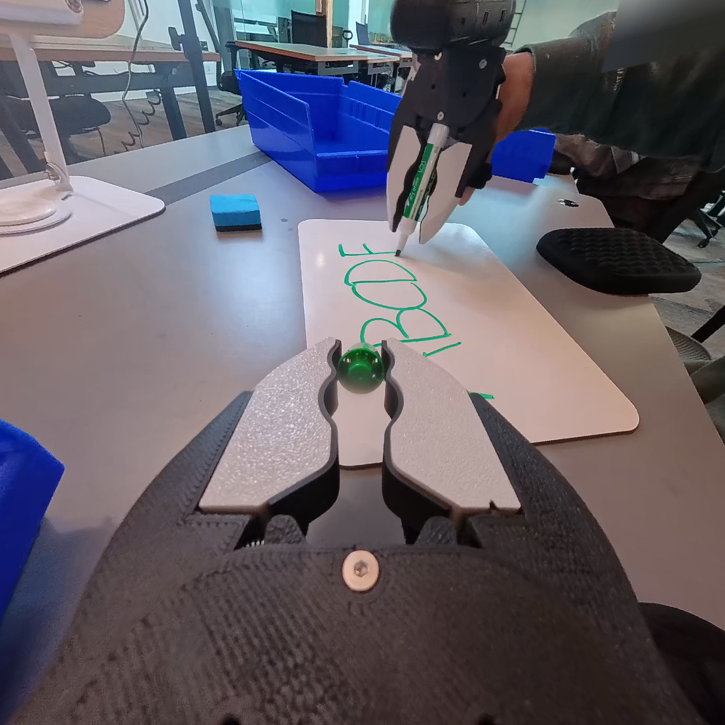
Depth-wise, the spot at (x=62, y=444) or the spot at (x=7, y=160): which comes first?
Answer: The spot at (x=62, y=444)
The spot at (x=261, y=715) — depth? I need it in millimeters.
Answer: Approx. 37 mm
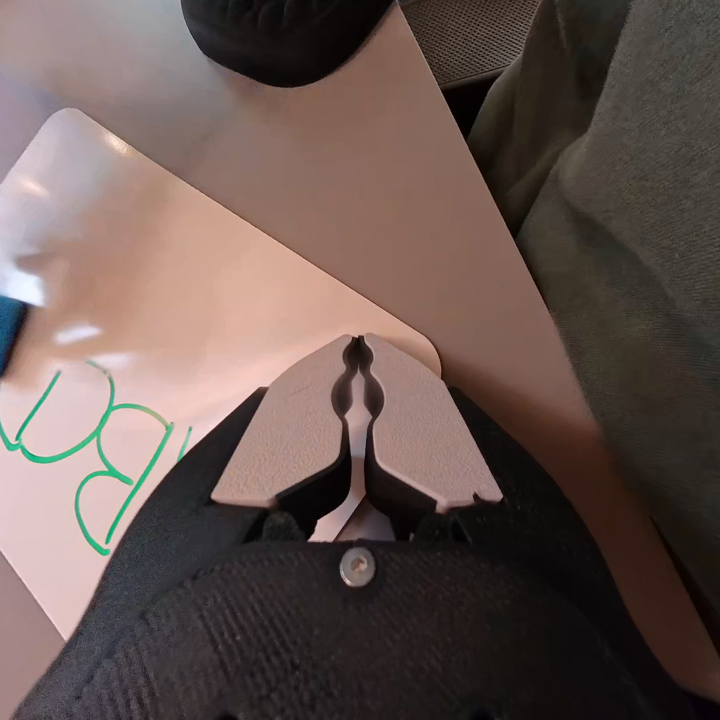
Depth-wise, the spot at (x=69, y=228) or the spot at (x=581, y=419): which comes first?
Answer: The spot at (x=581, y=419)
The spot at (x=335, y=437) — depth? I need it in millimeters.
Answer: Approx. 79 mm
